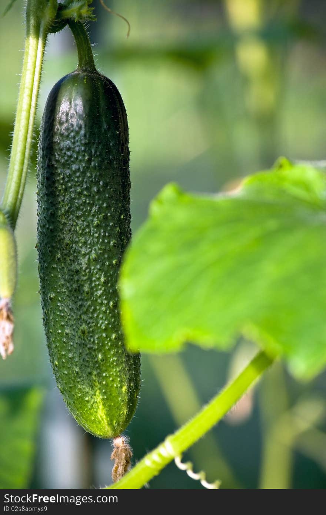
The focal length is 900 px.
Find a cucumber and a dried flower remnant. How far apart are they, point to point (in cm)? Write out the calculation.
Cucumber: pixel (85, 249), depth ≈ 32.8 cm
Dried flower remnant: pixel (120, 457), depth ≈ 33.6 cm
Gap in the image plane ≈ 7.9 cm
Depth gap = 33.6 − 32.8 = 0.8 cm
Total distance = √(gap in the image plane² + depth gap²) = √(7.9² + 0.8²) = 7.9 cm
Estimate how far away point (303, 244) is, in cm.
24.9
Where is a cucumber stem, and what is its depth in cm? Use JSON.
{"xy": [194, 427], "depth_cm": 28.8}
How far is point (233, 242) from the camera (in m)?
0.253
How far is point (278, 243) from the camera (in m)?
0.251
